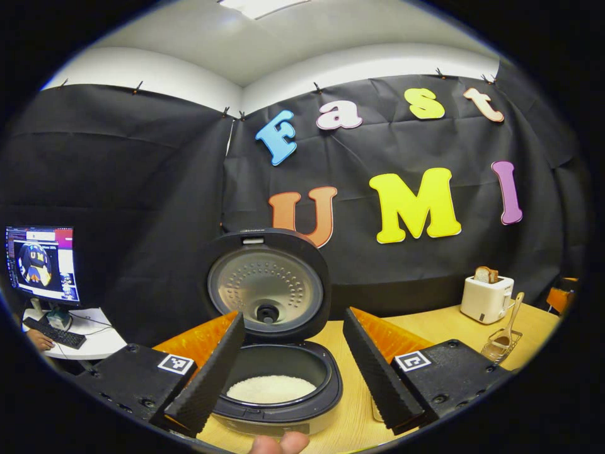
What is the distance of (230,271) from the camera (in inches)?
12.24

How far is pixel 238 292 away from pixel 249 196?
0.758m

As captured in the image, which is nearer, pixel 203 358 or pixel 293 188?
pixel 203 358

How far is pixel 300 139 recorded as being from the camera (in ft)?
3.025

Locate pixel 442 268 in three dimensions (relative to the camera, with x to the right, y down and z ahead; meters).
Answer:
(0.524, 0.175, 0.598)

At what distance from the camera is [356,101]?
2.609ft

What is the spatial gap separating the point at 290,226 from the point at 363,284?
0.416 m

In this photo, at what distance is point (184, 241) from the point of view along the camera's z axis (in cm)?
83.1

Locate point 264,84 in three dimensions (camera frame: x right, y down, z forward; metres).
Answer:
(-0.380, -1.694, 1.555)

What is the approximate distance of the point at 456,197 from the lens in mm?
581

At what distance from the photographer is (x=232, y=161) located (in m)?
1.074

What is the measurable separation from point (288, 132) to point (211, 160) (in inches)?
18.41

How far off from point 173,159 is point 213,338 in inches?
39.75

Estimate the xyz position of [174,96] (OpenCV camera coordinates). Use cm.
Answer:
(-70.5, -83.6, 71.3)

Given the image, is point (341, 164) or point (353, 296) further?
point (341, 164)

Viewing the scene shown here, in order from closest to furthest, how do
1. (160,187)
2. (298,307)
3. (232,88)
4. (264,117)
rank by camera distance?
(298,307)
(160,187)
(264,117)
(232,88)

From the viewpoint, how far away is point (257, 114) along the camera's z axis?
3.531 feet

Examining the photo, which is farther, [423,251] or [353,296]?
[353,296]

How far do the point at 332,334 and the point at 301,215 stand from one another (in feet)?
1.830

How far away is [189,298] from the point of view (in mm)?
800

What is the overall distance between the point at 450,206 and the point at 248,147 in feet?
3.550

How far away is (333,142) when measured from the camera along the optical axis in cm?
84.2

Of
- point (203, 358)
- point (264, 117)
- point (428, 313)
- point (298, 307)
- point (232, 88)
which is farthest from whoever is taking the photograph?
point (232, 88)
